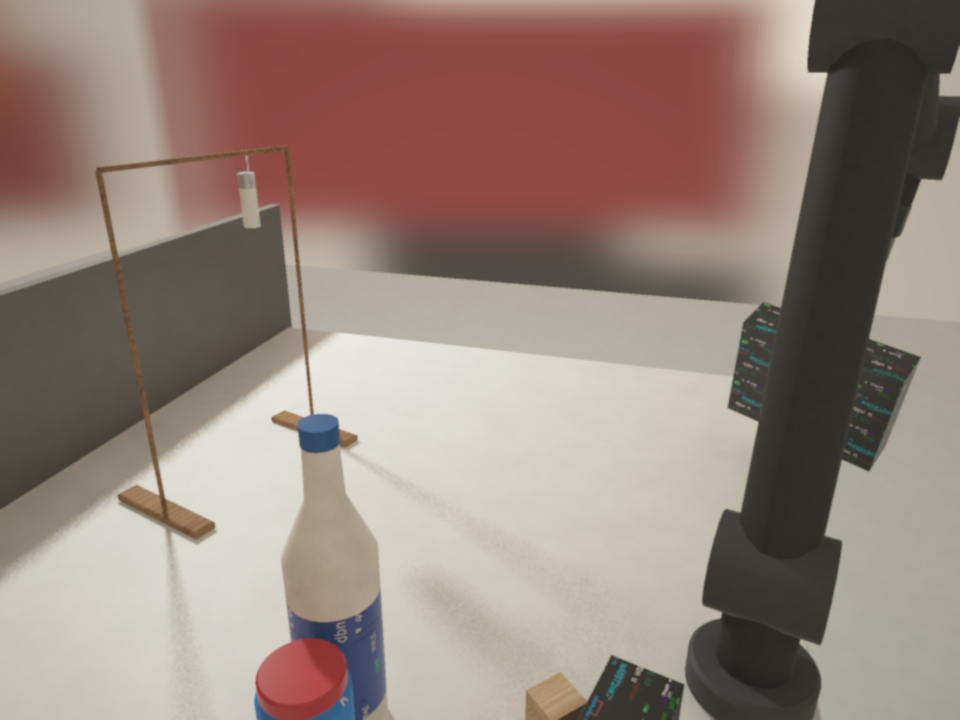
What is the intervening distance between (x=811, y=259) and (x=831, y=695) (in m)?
1.679

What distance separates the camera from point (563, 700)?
608 millimetres

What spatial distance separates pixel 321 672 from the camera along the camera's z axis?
0.499m

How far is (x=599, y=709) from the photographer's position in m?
0.559

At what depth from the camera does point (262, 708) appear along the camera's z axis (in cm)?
48.6

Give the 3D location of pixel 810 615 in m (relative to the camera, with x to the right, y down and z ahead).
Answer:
(0.265, 0.205, 0.566)

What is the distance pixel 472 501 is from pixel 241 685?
376 millimetres

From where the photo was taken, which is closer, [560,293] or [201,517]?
[201,517]

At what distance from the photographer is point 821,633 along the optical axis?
568 millimetres

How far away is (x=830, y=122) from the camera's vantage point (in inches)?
20.93

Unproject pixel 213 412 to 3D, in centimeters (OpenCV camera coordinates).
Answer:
(-45.0, 8.9, 119.3)

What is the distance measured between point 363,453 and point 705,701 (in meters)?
0.599

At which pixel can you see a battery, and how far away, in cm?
(249,199), 92.1 cm

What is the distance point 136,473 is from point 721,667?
0.811 metres

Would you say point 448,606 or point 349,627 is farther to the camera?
point 448,606

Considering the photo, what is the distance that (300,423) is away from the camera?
0.514 m

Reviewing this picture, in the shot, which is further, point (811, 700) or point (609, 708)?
point (811, 700)

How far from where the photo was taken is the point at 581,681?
2.214ft
